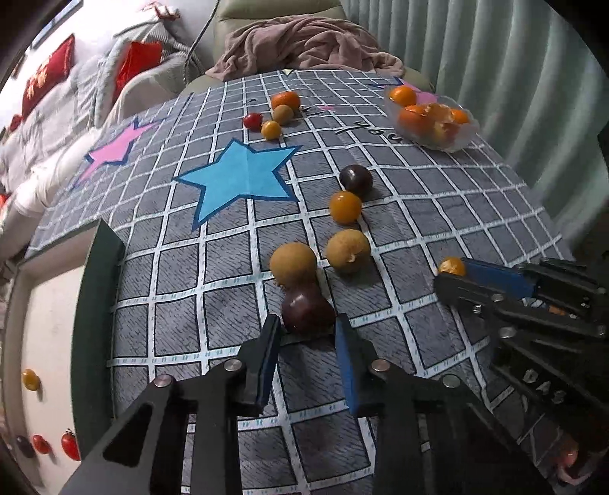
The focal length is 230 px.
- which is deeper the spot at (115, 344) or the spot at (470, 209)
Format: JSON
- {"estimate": "spot at (470, 209)"}
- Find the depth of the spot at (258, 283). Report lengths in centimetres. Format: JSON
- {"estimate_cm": 14.2}
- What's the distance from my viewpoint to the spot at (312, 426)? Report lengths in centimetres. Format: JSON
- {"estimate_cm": 9.8}
